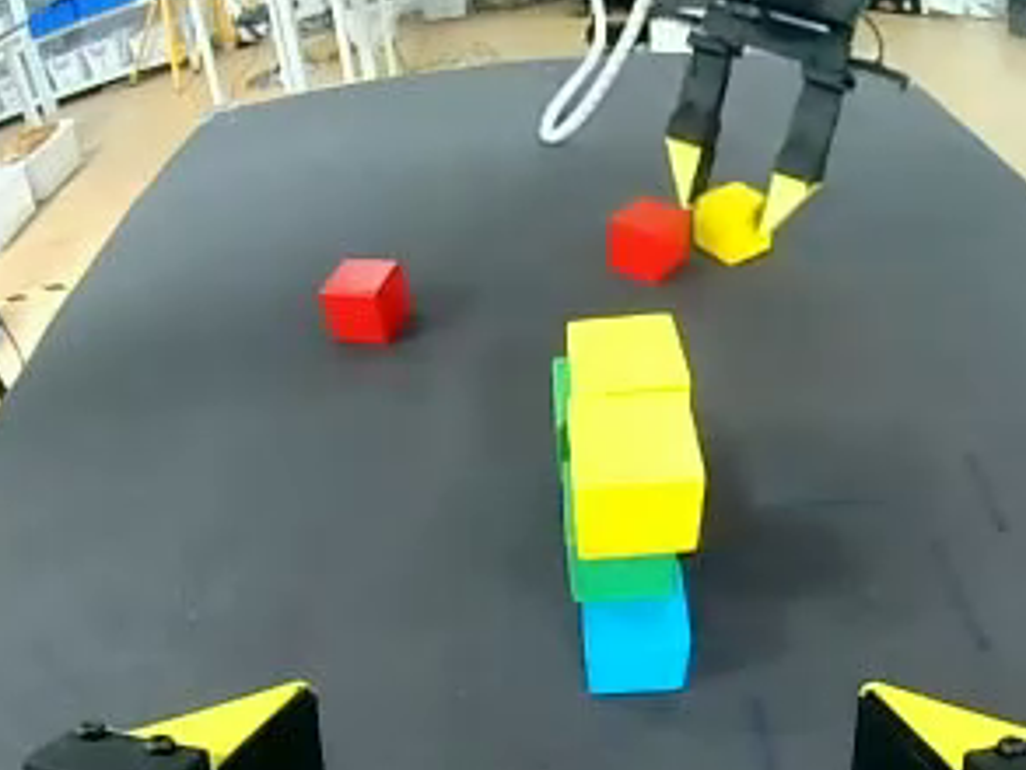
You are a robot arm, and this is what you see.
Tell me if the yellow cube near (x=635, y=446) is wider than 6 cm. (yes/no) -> No.
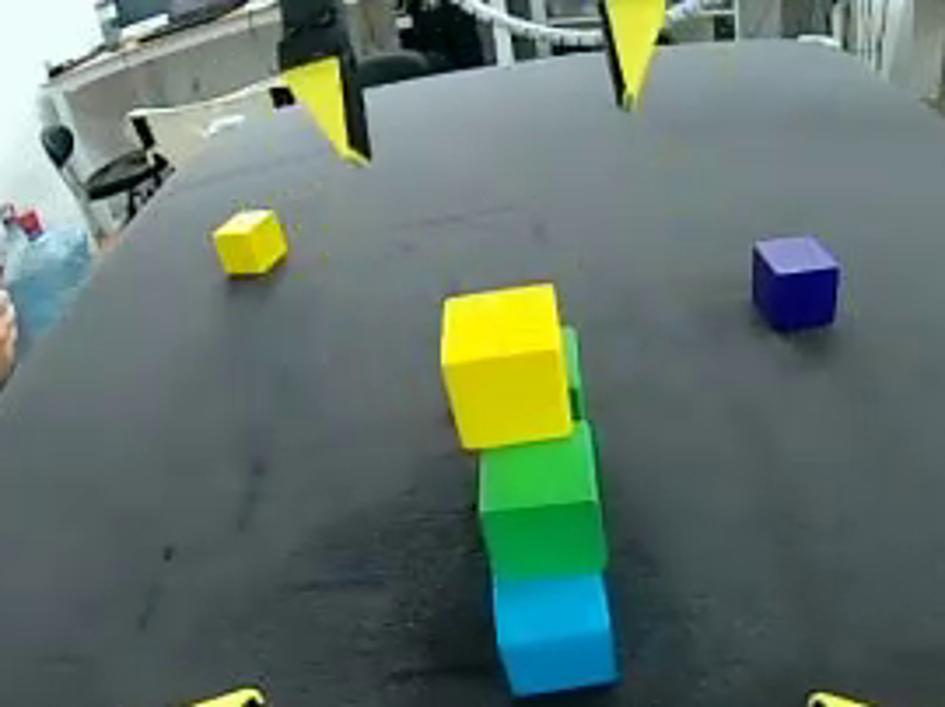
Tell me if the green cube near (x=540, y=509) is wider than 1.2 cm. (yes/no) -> Yes.
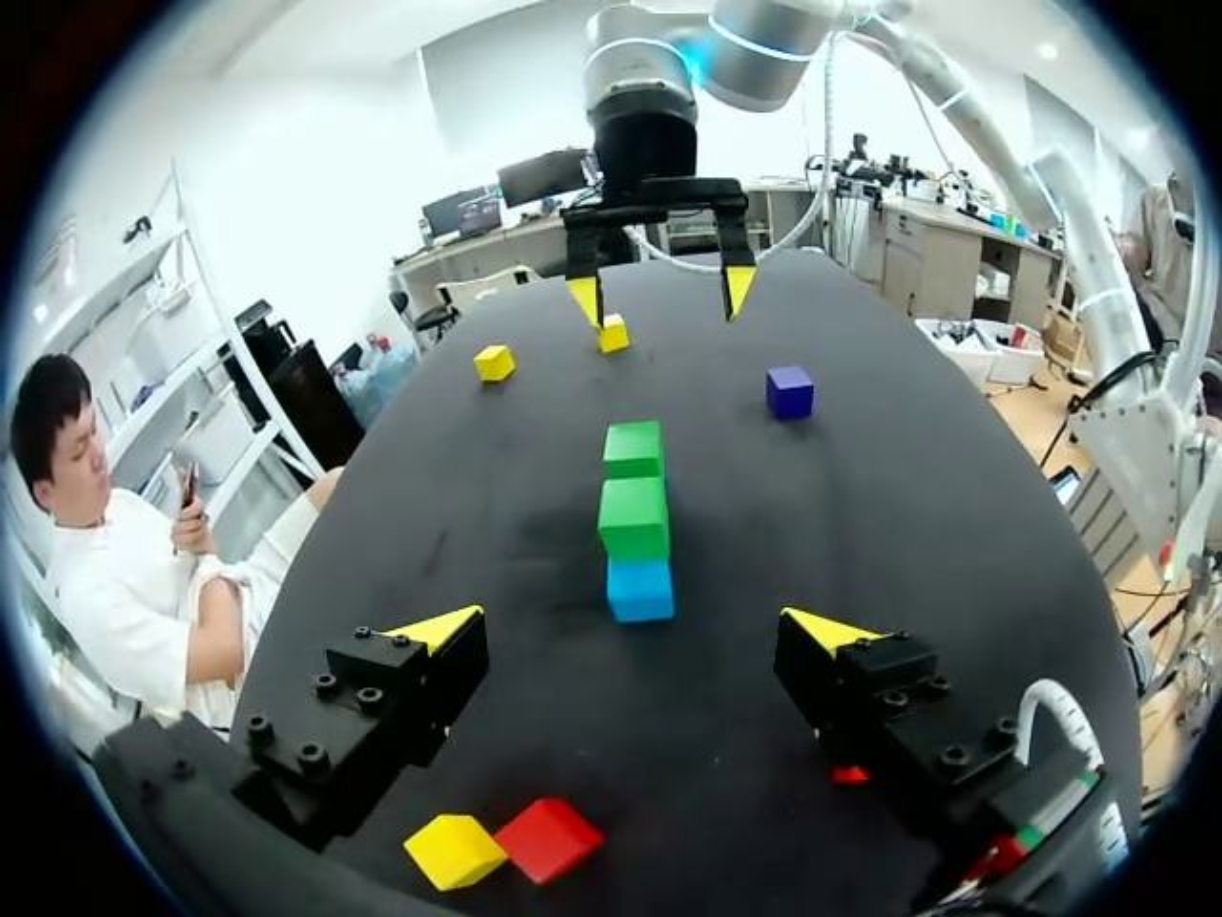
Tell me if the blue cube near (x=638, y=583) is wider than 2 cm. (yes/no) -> Yes.
